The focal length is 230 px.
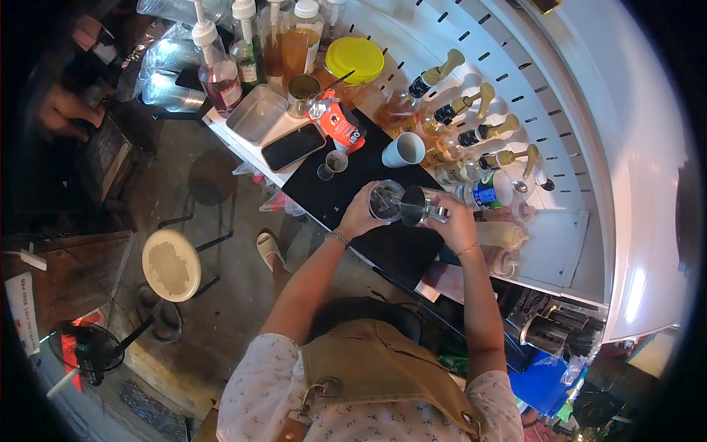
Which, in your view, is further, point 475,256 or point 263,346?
point 475,256

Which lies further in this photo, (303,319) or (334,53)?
(334,53)

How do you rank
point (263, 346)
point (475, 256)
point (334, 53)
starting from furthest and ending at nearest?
point (334, 53)
point (475, 256)
point (263, 346)

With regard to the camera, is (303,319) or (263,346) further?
(303,319)

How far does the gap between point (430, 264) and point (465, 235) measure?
0.328m

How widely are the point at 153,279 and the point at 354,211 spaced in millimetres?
862

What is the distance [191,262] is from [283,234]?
581 millimetres

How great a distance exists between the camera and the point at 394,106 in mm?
470

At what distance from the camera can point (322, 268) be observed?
407 millimetres

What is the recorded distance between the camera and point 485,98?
0.275 meters

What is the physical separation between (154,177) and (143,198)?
0.149 meters

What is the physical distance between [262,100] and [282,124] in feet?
0.267

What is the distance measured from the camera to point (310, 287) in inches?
14.61

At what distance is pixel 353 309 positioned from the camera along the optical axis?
474 millimetres

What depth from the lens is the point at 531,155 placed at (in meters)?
0.300

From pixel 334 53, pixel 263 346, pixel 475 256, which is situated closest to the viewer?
pixel 263 346

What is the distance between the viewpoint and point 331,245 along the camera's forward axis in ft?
1.441

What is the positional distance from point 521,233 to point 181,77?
0.796 metres

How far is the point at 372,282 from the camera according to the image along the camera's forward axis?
1.353m

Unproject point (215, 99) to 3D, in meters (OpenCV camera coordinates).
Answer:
(-0.313, -0.285, 0.419)

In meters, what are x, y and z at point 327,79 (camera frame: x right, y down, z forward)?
(-0.047, -0.329, 0.465)

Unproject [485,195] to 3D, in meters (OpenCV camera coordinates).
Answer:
(0.333, -0.057, 0.474)

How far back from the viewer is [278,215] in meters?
1.254
